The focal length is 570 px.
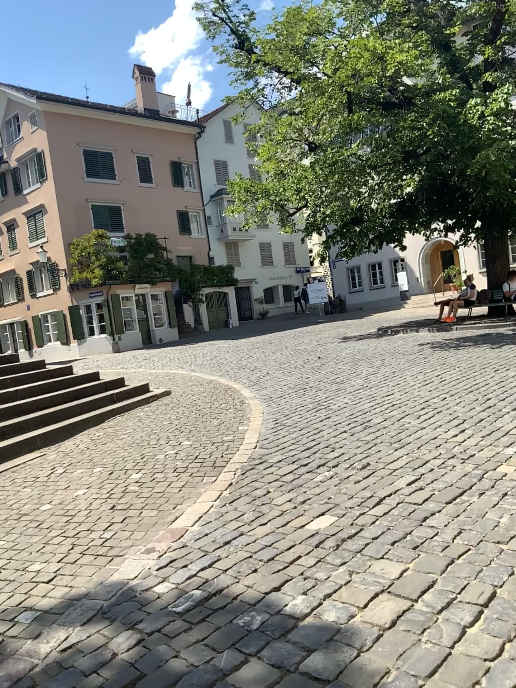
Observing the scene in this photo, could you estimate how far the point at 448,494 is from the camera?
347 cm

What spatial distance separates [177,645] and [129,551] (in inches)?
44.0

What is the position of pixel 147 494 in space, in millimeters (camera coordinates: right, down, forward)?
(-818, 1122, 4215)

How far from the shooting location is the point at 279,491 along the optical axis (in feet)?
12.9

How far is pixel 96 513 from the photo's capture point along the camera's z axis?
155 inches

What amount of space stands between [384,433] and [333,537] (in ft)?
6.66

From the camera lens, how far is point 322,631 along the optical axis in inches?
89.0

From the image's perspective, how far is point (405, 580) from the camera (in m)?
2.56

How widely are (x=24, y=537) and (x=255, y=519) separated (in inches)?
57.6

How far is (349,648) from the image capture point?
2139 millimetres

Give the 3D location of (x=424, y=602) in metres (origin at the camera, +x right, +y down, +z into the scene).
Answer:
(0.68, 1.07, 2.36)

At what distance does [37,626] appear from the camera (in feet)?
8.59

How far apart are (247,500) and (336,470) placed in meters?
0.73

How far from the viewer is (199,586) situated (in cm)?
278

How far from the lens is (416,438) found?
471cm

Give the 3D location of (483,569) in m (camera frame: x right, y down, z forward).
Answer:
(1.00, 1.02, 2.56)
